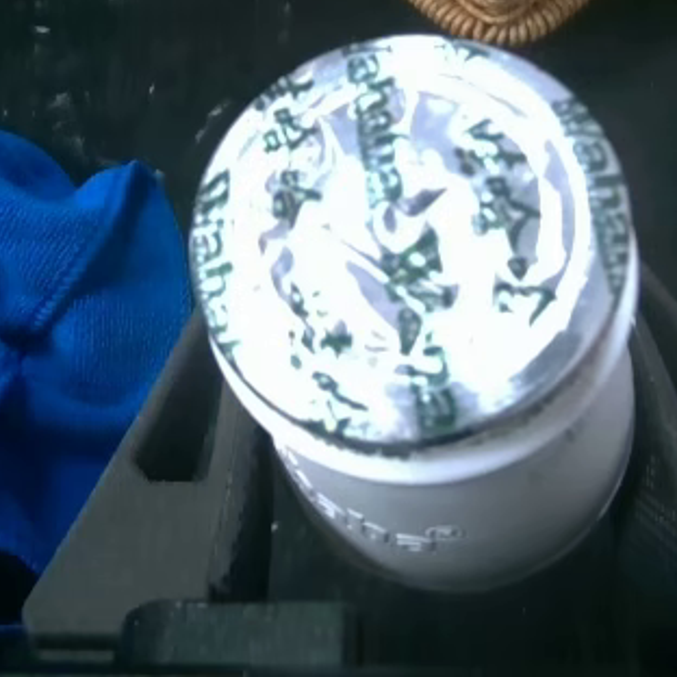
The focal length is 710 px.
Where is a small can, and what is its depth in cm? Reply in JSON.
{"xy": [413, 250], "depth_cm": 6.4}
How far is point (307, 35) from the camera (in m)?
0.23
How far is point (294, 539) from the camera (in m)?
0.18
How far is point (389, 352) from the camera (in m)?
0.06
